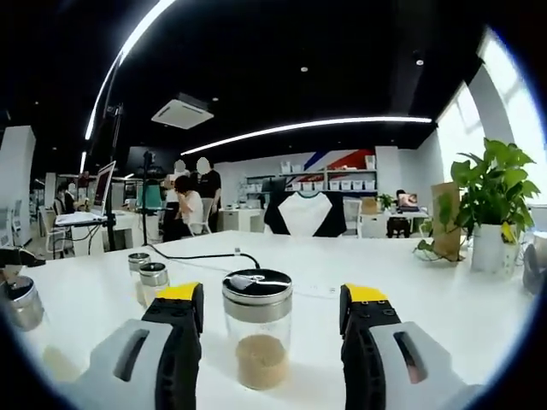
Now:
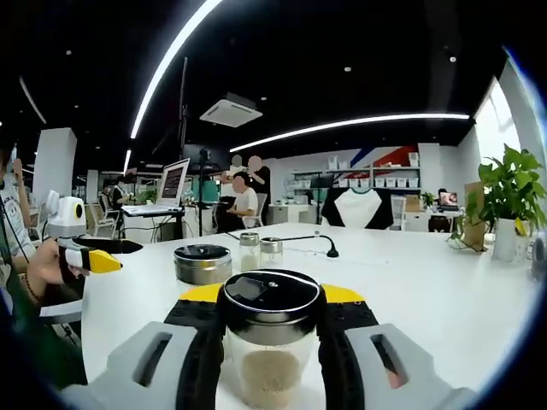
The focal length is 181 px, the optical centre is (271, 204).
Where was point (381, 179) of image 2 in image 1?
[336, 182]
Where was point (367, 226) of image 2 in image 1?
[315, 233]
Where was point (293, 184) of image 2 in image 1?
[245, 187]
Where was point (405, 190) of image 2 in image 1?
[361, 193]
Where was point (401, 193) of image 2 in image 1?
[356, 195]
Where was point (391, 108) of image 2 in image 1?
[348, 110]
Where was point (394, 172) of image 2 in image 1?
[349, 175]
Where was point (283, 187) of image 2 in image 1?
[235, 191]
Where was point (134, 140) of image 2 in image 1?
[89, 141]
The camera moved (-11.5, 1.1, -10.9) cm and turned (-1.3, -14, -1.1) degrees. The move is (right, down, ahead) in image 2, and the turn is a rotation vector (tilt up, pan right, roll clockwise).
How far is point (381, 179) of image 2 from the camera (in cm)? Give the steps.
In image 1: (336, 182)
Lens distortion: too large to triangulate
Depth by eye ≈ 413.3 cm
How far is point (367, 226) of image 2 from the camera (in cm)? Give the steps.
In image 1: (315, 233)
Lens distortion: too large to triangulate
Depth by eye ≈ 97.2 cm
